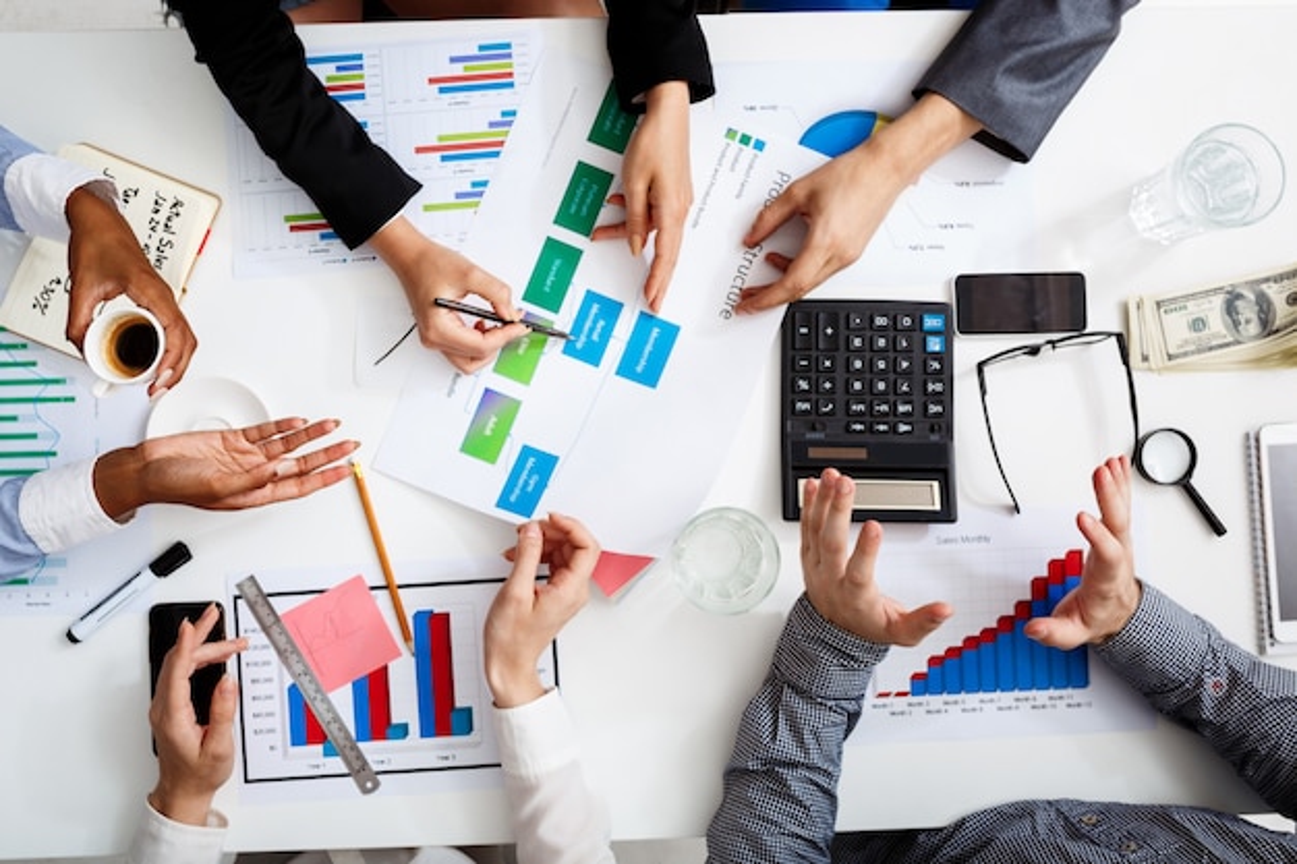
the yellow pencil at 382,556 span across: 0.6 cm
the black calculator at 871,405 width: 15.2 cm
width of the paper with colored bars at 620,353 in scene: 27.8 cm
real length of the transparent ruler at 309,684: 21.8 cm
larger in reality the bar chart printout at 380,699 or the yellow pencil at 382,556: The bar chart printout
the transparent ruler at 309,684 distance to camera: 111.8 cm
